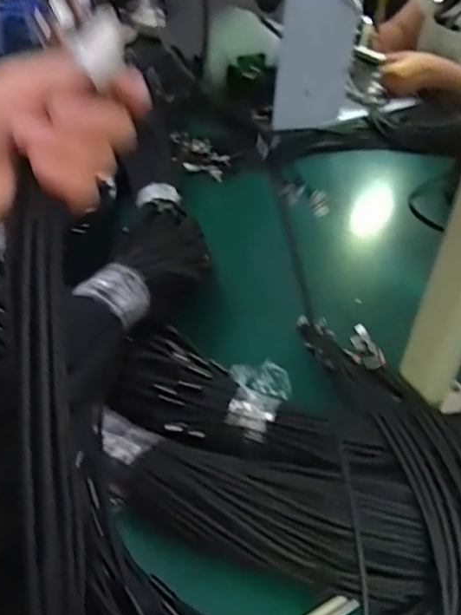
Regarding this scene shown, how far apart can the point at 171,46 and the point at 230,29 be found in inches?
9.30

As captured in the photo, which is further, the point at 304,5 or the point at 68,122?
the point at 304,5

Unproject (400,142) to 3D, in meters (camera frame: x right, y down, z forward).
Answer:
(0.291, -0.282, 1.003)

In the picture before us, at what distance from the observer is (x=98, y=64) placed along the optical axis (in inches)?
10.55

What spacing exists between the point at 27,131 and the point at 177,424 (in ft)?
0.850

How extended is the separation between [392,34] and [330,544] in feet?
4.129

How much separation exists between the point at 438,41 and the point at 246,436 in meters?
1.160

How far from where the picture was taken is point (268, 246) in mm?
690

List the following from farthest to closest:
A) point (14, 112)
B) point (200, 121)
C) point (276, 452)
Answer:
point (200, 121) → point (276, 452) → point (14, 112)

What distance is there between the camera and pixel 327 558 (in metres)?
0.382

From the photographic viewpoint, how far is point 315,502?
15.51 inches

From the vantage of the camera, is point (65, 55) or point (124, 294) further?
point (124, 294)

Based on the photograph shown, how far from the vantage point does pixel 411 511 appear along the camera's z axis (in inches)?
15.28

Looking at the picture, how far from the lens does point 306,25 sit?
0.892 m

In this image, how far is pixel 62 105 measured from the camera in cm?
25.8

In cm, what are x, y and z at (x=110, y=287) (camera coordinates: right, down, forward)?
(-9.1, -1.5, 44.8)

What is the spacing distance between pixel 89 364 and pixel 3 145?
182mm

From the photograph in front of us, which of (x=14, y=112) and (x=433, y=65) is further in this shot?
(x=433, y=65)

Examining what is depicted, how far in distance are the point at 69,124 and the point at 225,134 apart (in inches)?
29.43

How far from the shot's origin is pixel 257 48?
40.78 inches

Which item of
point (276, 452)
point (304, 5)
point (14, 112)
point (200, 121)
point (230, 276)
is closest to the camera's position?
point (14, 112)

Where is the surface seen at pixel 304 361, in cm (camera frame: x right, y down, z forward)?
(7.2, 5.1, 57.8)

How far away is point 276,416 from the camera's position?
436 millimetres
